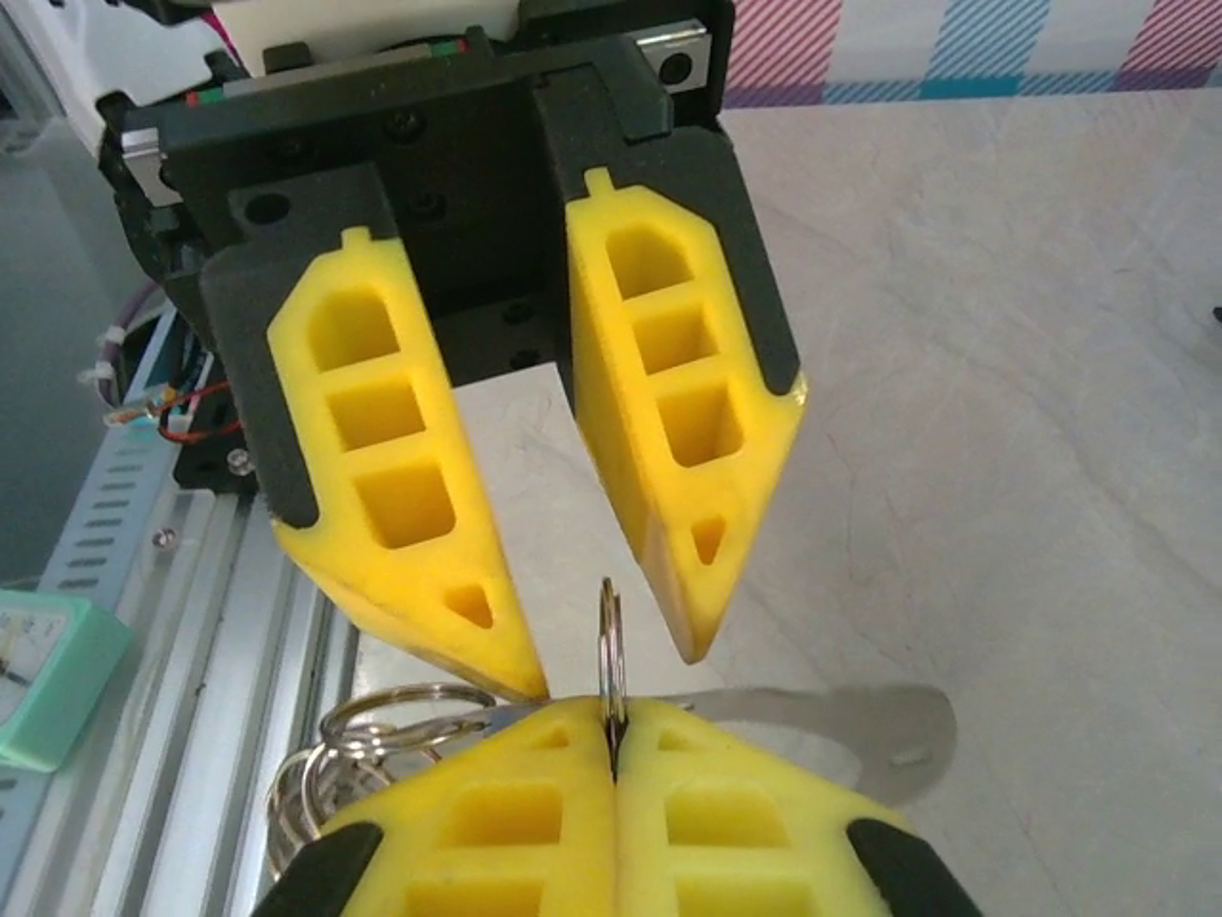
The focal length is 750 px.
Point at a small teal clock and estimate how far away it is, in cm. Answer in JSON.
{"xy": [62, 648], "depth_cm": 28.6}
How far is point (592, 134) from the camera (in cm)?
10.7
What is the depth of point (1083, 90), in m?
0.669
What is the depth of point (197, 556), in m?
0.347
